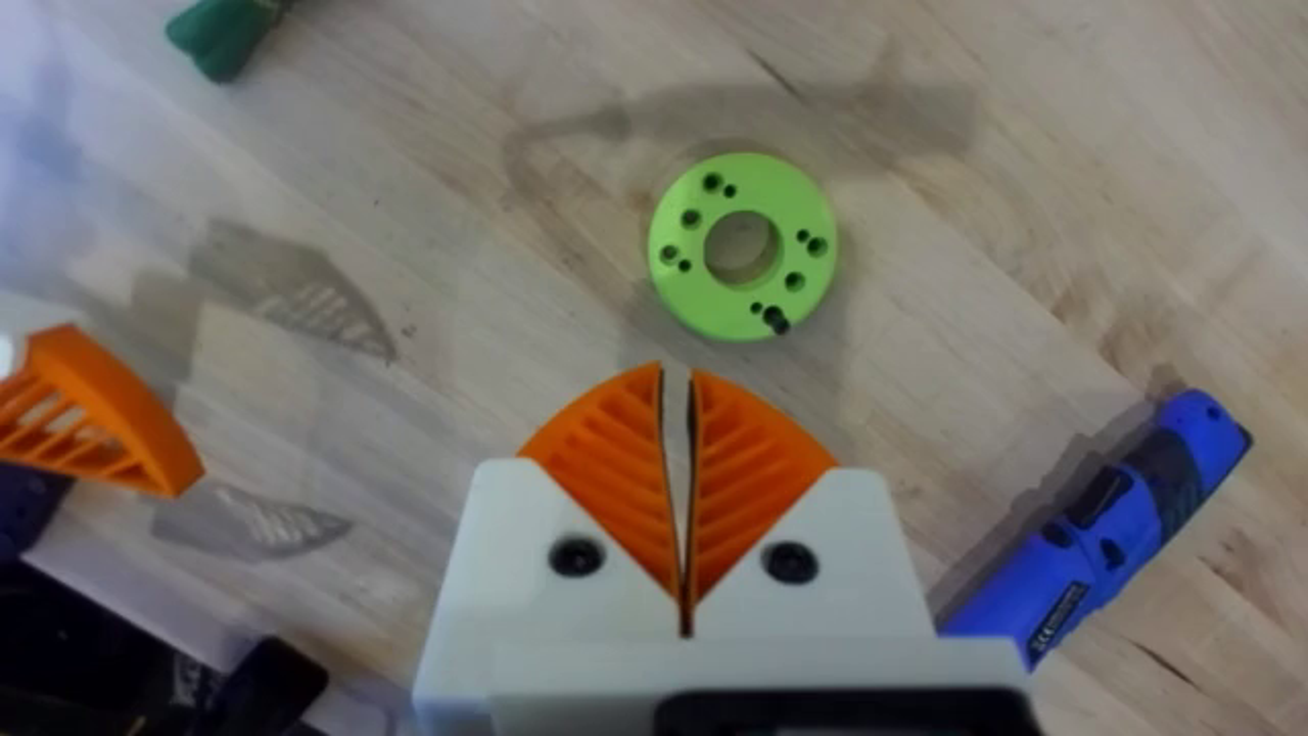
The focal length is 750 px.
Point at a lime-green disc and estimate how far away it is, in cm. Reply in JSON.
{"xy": [732, 309], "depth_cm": 36.1}
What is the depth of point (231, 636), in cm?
43.3
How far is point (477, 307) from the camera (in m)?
0.378
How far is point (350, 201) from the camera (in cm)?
36.0
